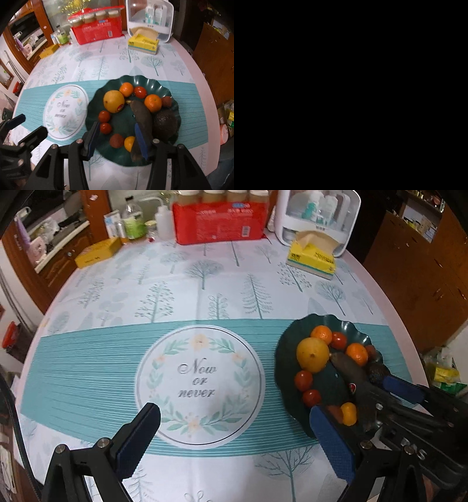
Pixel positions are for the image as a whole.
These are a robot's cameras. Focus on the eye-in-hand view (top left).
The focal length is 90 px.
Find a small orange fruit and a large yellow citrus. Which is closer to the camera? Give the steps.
Small orange fruit: pixel (129, 143), depth ~ 16.8 cm
Large yellow citrus: pixel (113, 101), depth ~ 19.8 cm
Comparison: 16.8 < 19.8
Closer to the camera: small orange fruit
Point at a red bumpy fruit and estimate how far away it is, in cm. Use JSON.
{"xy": [117, 140], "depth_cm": 17.5}
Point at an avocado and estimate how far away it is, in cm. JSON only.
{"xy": [165, 125], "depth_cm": 15.4}
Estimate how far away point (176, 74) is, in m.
0.28
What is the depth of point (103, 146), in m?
0.18
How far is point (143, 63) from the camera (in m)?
0.32
